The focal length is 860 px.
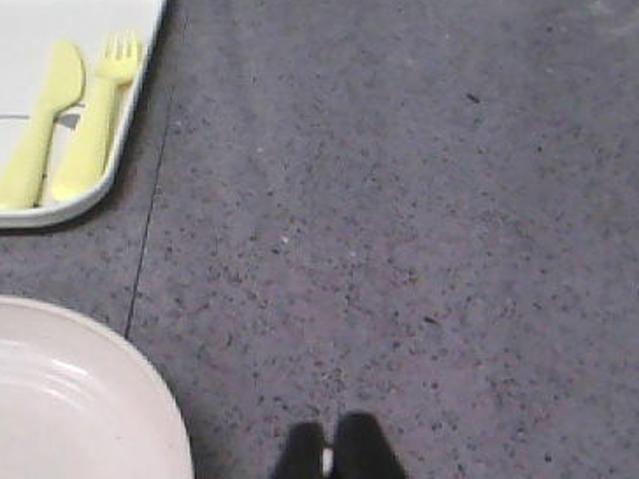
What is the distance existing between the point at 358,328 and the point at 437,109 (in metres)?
0.175

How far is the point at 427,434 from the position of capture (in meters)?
0.310

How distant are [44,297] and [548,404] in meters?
0.212

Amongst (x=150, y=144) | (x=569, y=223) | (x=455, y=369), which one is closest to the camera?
(x=455, y=369)

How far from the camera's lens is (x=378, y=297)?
0.365 meters

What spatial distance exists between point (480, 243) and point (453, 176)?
0.052 m

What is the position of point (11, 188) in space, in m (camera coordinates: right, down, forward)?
(-0.147, -0.024, 0.416)

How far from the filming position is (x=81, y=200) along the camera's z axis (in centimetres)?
39.9

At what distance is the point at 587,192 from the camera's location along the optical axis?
0.417m

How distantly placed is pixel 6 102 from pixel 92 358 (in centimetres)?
22.7

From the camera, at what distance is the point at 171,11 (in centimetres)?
57.7

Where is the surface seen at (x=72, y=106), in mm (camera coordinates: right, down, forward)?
(-136, -73, 479)

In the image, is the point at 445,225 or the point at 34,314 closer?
the point at 34,314

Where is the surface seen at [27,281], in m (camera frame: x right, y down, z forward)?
(-0.127, 0.018, 0.380)

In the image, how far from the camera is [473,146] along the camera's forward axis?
44.9cm

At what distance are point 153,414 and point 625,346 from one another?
0.602ft

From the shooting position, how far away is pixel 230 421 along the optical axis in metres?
0.318

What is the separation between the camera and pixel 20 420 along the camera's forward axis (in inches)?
12.52

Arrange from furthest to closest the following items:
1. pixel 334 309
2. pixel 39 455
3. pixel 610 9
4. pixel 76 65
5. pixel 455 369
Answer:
pixel 610 9 → pixel 76 65 → pixel 334 309 → pixel 455 369 → pixel 39 455

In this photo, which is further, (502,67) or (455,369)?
(502,67)

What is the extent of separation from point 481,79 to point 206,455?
0.290 meters

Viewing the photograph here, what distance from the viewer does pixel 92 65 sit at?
1.682 feet

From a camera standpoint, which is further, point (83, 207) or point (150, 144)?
point (150, 144)
